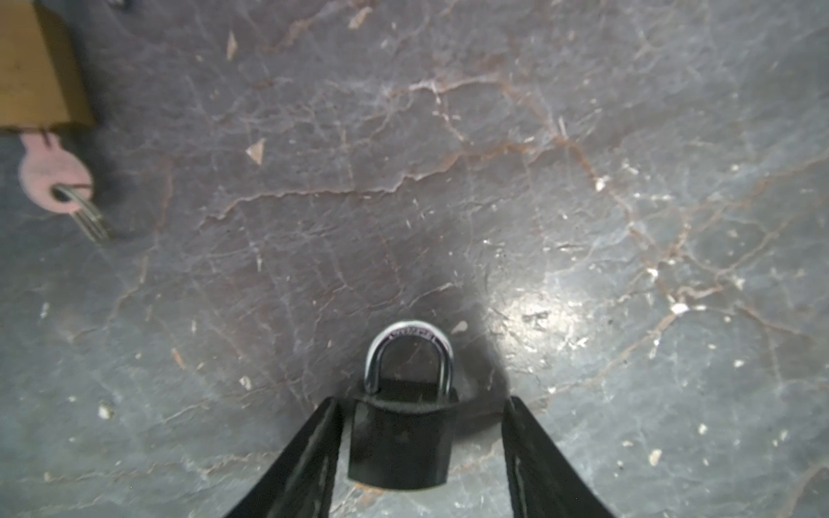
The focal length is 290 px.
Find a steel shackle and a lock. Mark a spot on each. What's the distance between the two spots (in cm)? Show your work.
Steel shackle: at (407, 328), depth ≈ 9.2 cm
Lock: at (404, 412), depth ≈ 8.4 cm
Gap in the image plane ≈ 2.1 cm
Depth gap = 9.2 - 8.4 = 0.8 cm
Distance = √(gap in the image plane² + depth gap²) = √(2.1² + 0.8²) = 2.2 cm
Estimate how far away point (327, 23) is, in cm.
7.3
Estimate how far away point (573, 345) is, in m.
0.10
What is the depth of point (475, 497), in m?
0.11
